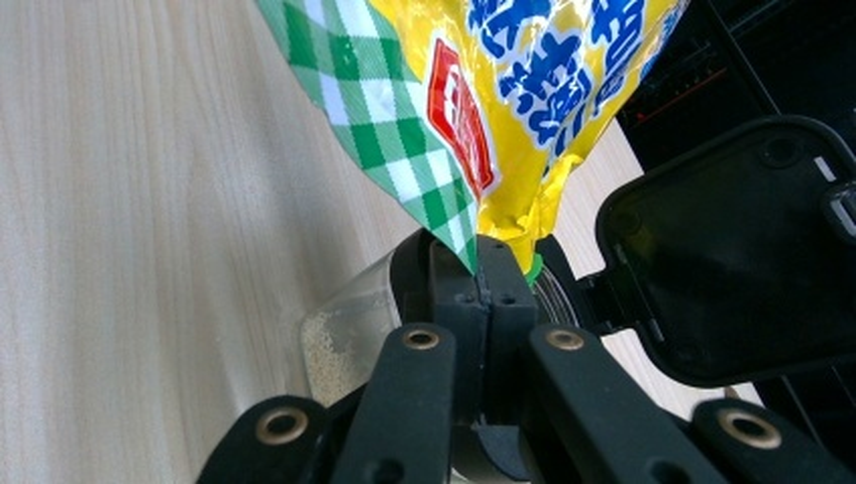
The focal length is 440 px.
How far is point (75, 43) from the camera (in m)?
0.167
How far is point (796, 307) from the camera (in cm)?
12.8
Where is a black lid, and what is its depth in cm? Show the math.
Location: (725, 230)
Endpoints: (725, 136), (725, 382)
Size in pixels = 382 - 136 = 246 px
Physical size ~ 7.9 cm
Distance from the camera = focal length * physical size / size in pixels = 440 * 7.9 / 246 = 14.1 cm
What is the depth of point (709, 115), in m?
1.714
